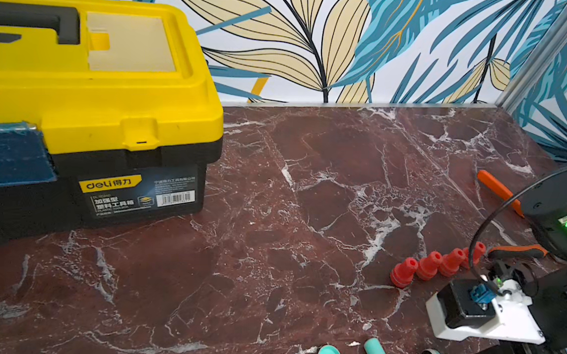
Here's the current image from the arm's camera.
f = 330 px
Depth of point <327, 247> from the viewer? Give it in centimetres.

44.4 centimeters.

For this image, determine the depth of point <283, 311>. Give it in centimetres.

37.3 centimeters.

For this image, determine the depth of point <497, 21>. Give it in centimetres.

70.1 centimeters.

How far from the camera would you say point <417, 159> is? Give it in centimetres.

61.3 centimeters.

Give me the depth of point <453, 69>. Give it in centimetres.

75.7 centimeters.

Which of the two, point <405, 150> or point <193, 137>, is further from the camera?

Point <405, 150>.

